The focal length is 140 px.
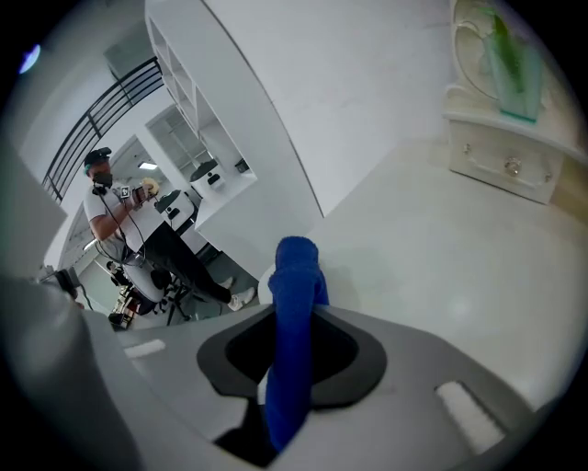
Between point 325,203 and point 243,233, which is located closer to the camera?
point 243,233

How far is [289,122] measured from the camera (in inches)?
19.91

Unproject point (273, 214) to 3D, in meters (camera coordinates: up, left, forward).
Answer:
(0.102, 0.110, 0.701)

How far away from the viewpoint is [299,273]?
0.093m

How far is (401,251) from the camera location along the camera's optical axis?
0.110 meters

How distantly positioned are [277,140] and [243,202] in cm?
33.2

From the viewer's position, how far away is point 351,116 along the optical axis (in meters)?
0.311

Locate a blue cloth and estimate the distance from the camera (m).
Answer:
(291, 321), 0.076 m

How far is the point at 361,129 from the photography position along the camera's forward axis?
32.1 centimetres

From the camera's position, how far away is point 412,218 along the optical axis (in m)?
0.124

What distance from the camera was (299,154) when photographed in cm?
63.2

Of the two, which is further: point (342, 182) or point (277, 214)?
point (277, 214)

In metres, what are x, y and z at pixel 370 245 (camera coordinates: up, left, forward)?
(-0.011, -0.078, 0.131)

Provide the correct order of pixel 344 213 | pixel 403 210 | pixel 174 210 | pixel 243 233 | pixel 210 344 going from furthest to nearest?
pixel 174 210, pixel 243 233, pixel 344 213, pixel 403 210, pixel 210 344

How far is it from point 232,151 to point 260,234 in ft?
2.758

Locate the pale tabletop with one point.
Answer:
[440,268]

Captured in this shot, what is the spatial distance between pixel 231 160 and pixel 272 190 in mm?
722

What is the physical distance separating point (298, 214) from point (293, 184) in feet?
0.572

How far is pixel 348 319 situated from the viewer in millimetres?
72
